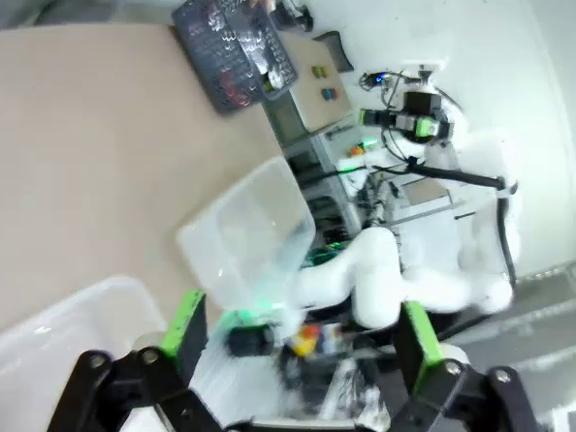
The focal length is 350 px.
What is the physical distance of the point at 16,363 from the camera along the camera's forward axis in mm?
304

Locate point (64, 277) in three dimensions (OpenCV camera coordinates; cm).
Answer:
(-30.0, 8.3, 40.2)

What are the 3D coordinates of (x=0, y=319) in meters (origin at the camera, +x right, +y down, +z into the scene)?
(-0.337, 0.122, 0.302)

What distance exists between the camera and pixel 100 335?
42.7 cm

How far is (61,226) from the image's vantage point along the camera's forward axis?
416mm

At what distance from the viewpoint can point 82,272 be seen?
0.429m

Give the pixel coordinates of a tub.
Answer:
[250,233]

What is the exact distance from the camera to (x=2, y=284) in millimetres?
318

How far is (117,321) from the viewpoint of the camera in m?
0.458

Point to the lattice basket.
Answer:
[234,46]

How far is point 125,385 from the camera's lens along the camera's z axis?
86mm

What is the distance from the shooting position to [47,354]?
349 millimetres
